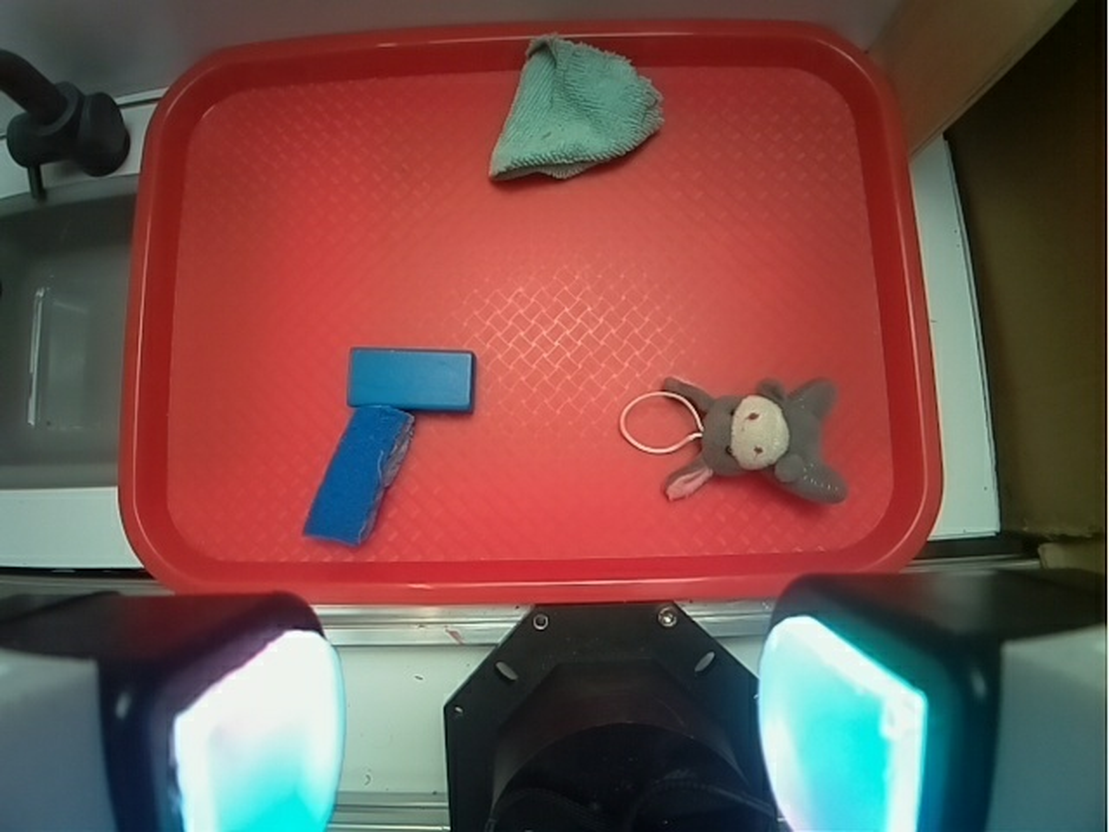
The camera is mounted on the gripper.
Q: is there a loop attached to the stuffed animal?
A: yes, a thin pale one.
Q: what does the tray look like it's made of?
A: it looks like it's made of plastic.
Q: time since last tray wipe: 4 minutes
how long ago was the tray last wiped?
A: it was last wiped 4 minutes ago.
Q: Looking at the blue block seen at (413, 380), how wide is it, in cm? Return JSON.
A: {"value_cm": 3.1}
Q: The red tray seen at (191, 314) or the grey plush toy seen at (761, 437): which one is nearer the camera? Return JSON.
A: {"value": "grey plush toy"}
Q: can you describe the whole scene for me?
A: a red tray sits in the middle with a green cloth, a smooth blue block, a rough blue sponge-like piece and a grey plush animal on it. there's a dark faucet and a grey basin off to the left, and brown panels on the right. two gripper fingers with bright, glowing tips show at the bottom.
